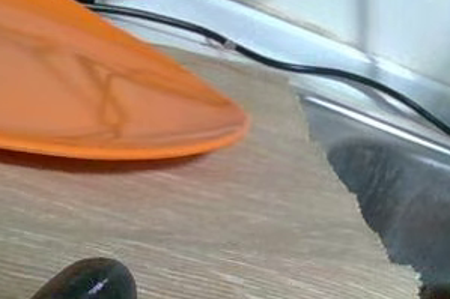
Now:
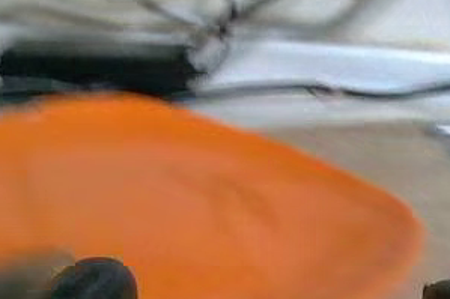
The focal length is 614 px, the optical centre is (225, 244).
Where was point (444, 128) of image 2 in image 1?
[312, 98]
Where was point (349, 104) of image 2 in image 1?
[238, 58]
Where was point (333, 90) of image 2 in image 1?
[227, 43]
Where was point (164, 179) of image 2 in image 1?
[41, 47]
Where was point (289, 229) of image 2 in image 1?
[141, 109]
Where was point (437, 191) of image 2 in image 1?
[282, 128]
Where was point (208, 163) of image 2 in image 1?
[87, 49]
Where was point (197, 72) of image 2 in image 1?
out of view
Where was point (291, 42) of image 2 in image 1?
out of view
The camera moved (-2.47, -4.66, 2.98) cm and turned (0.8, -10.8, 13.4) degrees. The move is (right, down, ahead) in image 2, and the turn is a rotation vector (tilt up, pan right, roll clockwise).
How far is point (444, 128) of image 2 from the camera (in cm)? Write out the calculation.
Same point in image 1: (312, 98)
Lens distortion: small
Corrected for the turn = (312, 98) rotated by (-0.8, 10.8, -13.4) degrees = (396, 71)
Parallax in y = 71 - 128 = -57 px
Pixels from centre = 71 - 244 = -173 px
Depth = (focal length * move down - pixels from centre * move ahead) / parallax = (614 * (-4.66) - (-173) * 2.98) / (-57) = (-2861.24 - (-515.54)) / (-57) = -2345.7 / (-57) = 41.2 cm
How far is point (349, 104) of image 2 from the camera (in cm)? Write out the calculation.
Same point in image 1: (238, 58)
Lens distortion: small
Corrected for the turn = (238, 58) rotated by (-0.8, 10.8, -13.4) degrees = (311, 53)
Parallax in y = 53 - 104 = -51 px
Pixels from centre = 53 - 244 = -191 px
Depth = (focal length * move down - pixels from centre * move ahead) / parallax = (614 * (-4.66) - (-191) * 2.98) / (-51) = (-2861.24 - (-569.18)) / (-51) = -2292.06 / (-51) = 44.9 cm
